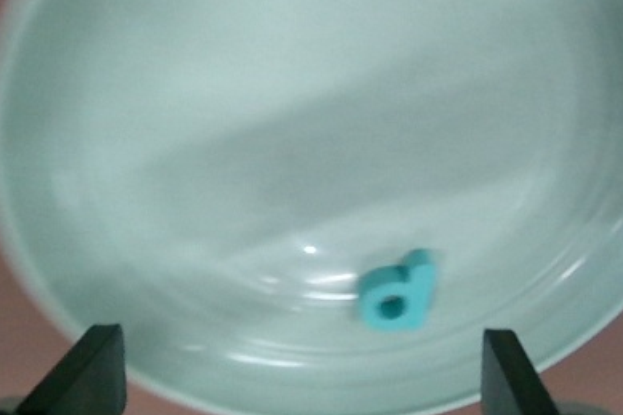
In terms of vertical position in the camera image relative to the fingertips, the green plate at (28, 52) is further up.
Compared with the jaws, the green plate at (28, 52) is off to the left.
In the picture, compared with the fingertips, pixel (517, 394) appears lower.
